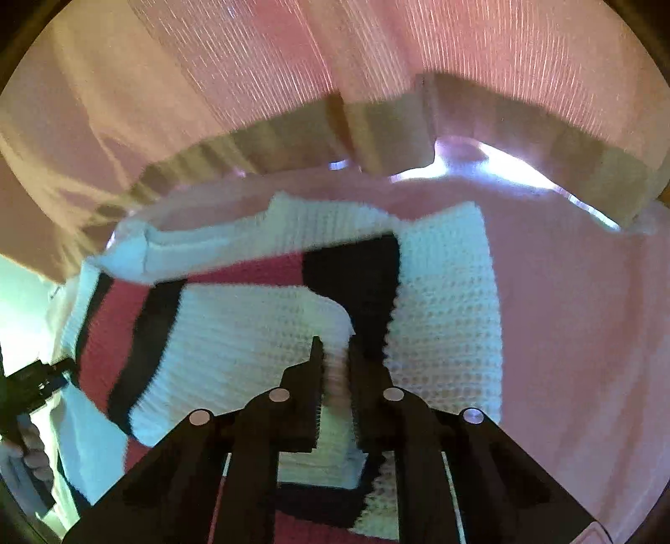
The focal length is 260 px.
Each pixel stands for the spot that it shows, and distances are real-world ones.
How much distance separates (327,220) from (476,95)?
0.14 meters

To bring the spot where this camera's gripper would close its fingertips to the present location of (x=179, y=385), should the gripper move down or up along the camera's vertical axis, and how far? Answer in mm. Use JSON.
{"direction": "down", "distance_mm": 29}

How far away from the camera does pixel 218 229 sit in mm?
223

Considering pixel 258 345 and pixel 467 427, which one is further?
pixel 258 345

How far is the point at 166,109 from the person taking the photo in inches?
6.01

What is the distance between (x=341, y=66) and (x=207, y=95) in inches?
4.42

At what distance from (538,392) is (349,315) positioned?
0.382 feet

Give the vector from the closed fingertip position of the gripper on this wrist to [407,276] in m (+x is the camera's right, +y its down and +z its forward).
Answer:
(0.035, -0.038, 0.002)

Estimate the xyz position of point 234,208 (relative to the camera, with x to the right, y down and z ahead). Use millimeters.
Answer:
(-101, -71, 236)

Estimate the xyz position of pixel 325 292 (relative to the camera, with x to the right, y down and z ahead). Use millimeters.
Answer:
(-6, 6, 136)

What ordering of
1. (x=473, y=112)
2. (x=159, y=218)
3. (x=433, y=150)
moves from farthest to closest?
(x=159, y=218)
(x=433, y=150)
(x=473, y=112)

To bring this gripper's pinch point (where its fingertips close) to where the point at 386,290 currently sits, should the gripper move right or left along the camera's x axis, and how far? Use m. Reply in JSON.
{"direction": "right", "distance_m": 0.024}

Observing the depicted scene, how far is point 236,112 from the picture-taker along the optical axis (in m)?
0.17

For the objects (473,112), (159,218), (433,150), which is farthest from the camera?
(159,218)

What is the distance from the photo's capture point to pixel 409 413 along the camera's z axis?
0.07 meters

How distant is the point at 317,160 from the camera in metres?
0.23

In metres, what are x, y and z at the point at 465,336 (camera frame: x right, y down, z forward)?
(0.058, 0.026, 0.107)

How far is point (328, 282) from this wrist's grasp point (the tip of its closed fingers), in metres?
0.04

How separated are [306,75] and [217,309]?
0.599 feet

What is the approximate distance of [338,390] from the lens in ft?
0.34

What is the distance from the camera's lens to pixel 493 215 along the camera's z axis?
16.1 cm

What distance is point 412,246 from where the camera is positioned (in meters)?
0.14

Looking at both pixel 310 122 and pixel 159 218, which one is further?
pixel 159 218

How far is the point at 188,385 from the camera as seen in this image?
130 mm

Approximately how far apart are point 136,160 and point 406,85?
27.8 centimetres

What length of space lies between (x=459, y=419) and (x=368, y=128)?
0.604 feet

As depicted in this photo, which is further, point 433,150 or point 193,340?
point 433,150
